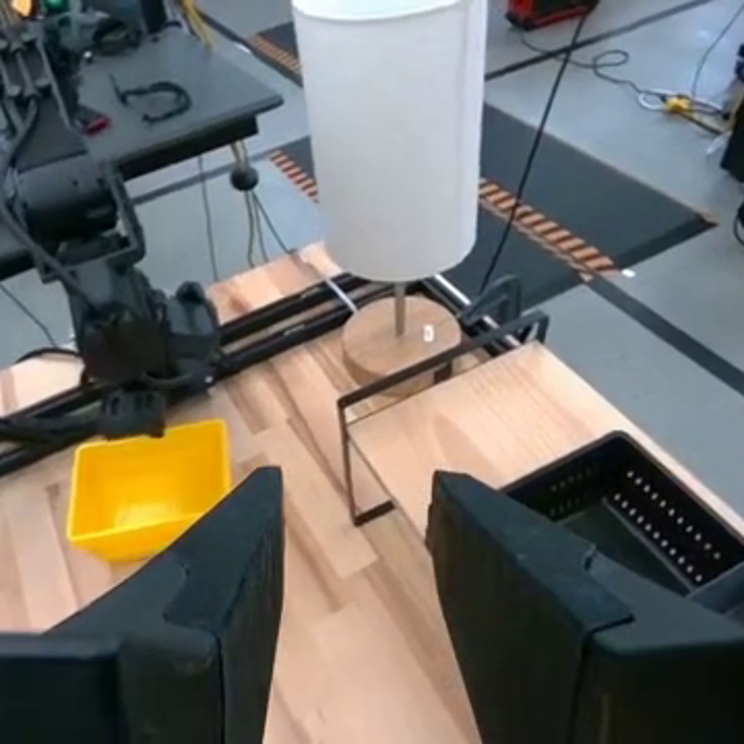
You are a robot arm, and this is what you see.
### how far is the black basket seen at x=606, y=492 off the gripper centerline, left or right?
Right: 0.207 meters.

### What's the z-distance of the black basket from the camera?
About 0.477 meters.

### wrist cam says up or down from the gripper axis for the black basket?
Down.

